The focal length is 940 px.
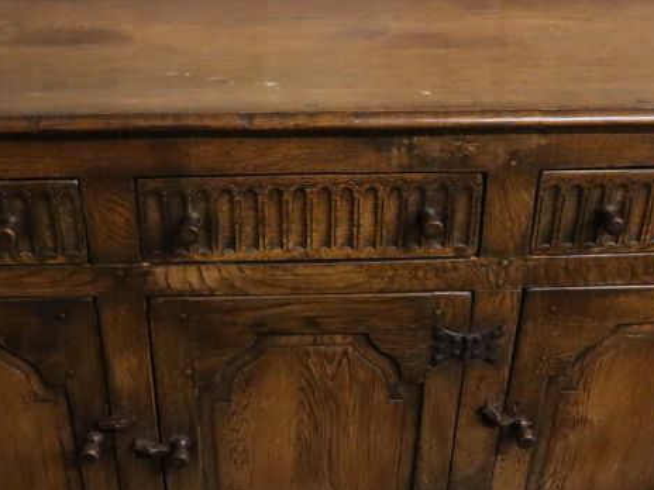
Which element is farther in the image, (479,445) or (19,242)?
(479,445)

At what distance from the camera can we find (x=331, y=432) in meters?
1.34

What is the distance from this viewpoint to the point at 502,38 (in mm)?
1299

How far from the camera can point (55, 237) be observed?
1141 millimetres

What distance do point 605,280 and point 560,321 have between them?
8 centimetres

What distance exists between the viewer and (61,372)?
49.1 inches

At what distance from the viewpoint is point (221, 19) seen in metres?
1.36

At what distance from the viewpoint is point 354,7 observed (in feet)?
4.62

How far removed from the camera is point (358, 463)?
1.37 metres

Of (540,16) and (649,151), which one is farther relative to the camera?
(540,16)

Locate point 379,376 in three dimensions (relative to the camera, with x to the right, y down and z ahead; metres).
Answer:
(0.07, 0.18, 1.29)

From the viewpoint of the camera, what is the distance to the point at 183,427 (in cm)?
131

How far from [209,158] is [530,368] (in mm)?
539

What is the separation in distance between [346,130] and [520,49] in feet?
1.08

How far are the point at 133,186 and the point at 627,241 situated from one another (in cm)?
62

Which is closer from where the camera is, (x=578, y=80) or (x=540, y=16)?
(x=578, y=80)

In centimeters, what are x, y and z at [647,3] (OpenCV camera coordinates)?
(49, -37, 145)

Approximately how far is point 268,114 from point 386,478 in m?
0.61

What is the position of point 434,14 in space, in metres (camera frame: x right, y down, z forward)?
(0.16, -0.33, 1.38)

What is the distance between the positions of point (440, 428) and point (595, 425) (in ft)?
0.75

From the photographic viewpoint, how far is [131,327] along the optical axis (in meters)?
1.21
